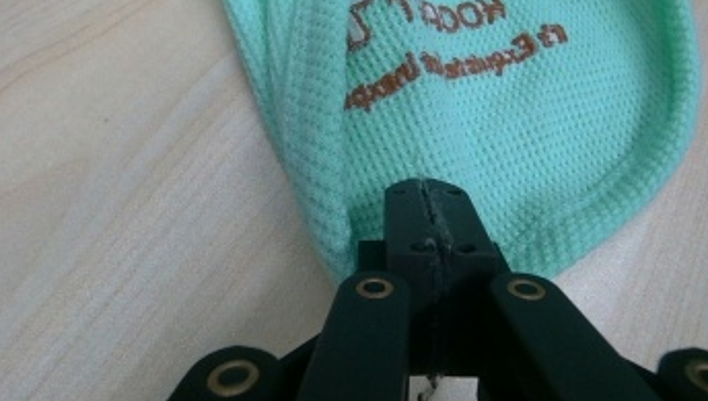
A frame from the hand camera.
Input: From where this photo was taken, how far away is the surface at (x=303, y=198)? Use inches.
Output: 3.6 inches
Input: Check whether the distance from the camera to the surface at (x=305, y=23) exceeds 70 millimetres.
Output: Yes
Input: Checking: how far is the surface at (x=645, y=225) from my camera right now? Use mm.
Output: 117 millimetres
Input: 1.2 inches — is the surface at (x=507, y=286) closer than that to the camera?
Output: No
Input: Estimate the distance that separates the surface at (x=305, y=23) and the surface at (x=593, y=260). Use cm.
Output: 8.9 centimetres
